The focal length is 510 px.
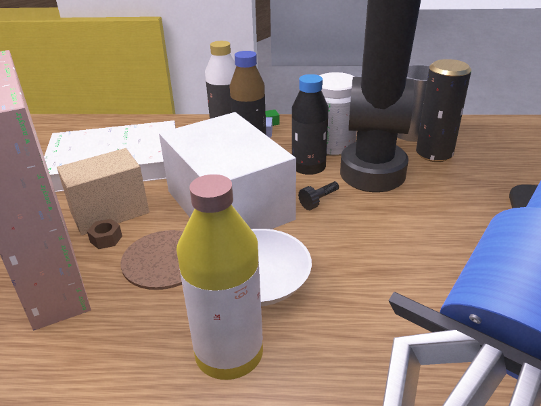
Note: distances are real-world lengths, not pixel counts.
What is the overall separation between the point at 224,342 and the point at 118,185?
0.887 ft

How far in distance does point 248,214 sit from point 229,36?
5.330 ft

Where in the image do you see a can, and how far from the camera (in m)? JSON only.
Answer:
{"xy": [442, 109], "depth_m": 0.672}

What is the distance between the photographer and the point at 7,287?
1.751 feet

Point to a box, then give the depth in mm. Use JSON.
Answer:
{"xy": [33, 216], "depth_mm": 424}

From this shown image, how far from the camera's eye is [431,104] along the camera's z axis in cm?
67.9

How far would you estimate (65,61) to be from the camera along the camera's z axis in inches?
82.20

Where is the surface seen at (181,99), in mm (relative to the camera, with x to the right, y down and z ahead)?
(-388, -453, 2206)

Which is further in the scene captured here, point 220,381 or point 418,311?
point 220,381

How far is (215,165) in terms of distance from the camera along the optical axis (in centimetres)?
55.7

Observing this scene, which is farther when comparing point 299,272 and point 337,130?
point 337,130

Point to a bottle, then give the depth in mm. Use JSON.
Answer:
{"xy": [220, 282], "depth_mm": 368}

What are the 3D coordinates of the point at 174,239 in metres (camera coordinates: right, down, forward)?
(-0.111, 0.042, 0.586)

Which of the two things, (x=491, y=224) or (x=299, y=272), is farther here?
(x=299, y=272)

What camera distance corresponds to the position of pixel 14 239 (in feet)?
1.40

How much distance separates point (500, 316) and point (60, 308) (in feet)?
1.36

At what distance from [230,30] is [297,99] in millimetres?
1489

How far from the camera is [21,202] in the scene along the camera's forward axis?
1.356ft

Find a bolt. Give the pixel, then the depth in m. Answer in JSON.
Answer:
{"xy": [312, 195], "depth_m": 0.616}

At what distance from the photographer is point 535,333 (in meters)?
0.19

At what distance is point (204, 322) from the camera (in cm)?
39.6
